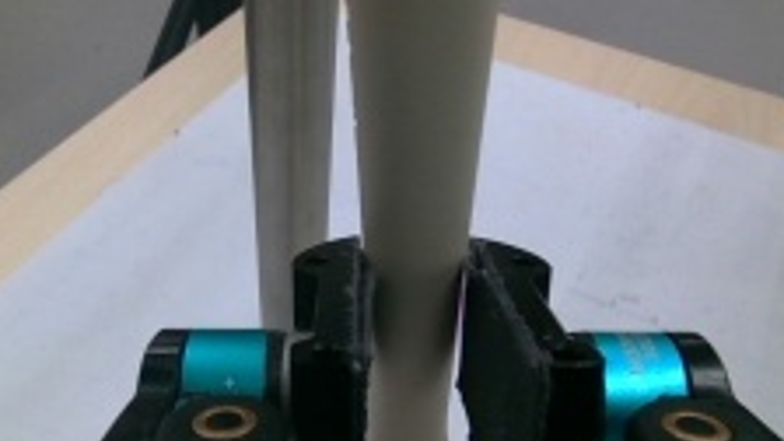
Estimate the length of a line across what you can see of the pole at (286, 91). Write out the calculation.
True size ≈ 1.8 cm
Edges: (250, 91), (334, 91)
Apparent size = 334 - 250 = 84 px
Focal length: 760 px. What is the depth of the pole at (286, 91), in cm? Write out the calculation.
Depth = focal length * true size / apparent size = 760 * 1.8 / 84 = 16.3 cm
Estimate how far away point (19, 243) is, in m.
0.425
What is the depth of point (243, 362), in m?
0.080
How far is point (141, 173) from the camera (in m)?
0.463
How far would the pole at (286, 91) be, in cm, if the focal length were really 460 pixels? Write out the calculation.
Depth = focal length * true size / apparent size = 460 * 1.8 / 84 = 9.9 cm
